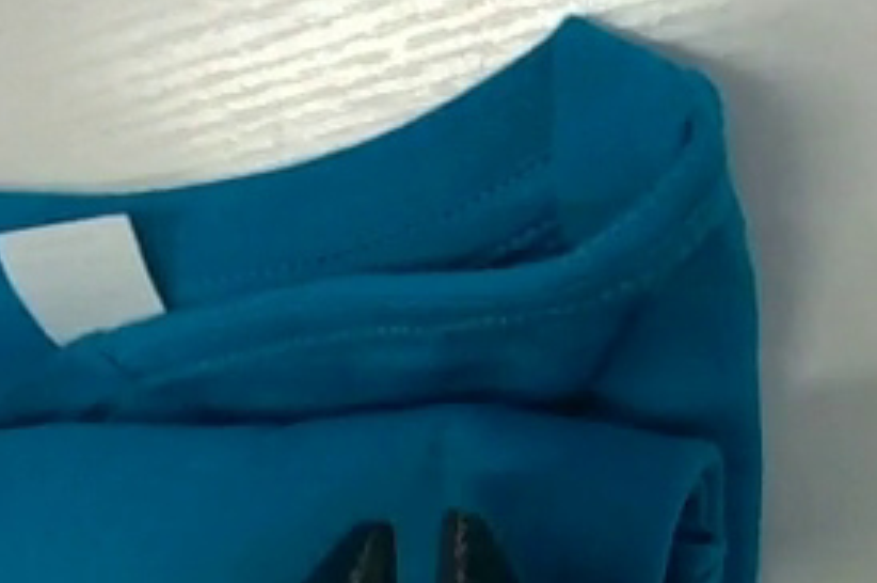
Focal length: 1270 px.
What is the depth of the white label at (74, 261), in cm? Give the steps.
Actual size ≈ 1.8 cm
Edges: (63, 224), (96, 331)
Size in the image = √((96 − 63)² + (331 − 224)²) = 112 px
Depth = focal length × actual size / size in the image = 1270 × 1.8 / 112 = 20.4 cm
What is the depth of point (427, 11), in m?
0.174
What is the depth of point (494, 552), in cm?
13.0
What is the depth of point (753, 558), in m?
0.172
